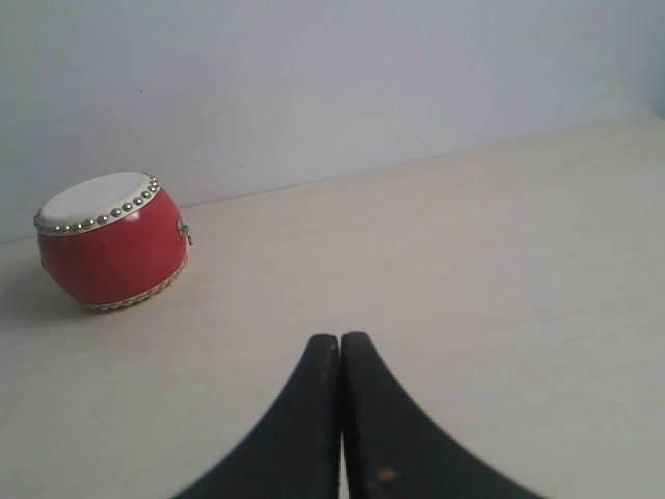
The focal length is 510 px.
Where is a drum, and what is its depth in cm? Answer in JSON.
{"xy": [111, 234], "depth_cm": 47.6}
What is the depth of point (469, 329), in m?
0.399
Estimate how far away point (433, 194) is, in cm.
60.1
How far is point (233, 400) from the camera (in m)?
0.384
